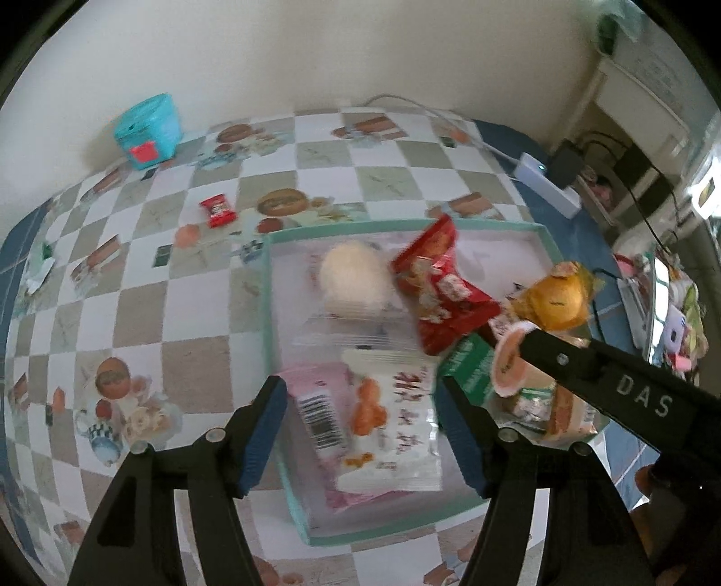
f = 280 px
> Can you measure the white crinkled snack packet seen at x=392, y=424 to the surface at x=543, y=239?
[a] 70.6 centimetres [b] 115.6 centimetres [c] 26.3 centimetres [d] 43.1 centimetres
c
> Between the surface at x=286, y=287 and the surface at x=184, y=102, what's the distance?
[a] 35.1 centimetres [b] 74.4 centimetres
a
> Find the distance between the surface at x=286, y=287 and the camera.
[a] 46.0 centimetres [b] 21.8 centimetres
b
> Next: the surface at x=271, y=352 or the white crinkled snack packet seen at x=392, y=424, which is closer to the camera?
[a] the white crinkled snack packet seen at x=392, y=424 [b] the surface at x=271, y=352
a
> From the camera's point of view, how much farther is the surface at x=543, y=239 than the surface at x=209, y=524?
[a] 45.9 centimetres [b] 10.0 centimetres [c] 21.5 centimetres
c
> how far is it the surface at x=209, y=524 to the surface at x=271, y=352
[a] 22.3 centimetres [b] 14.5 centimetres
b
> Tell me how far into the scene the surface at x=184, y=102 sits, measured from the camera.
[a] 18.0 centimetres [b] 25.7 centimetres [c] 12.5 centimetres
b
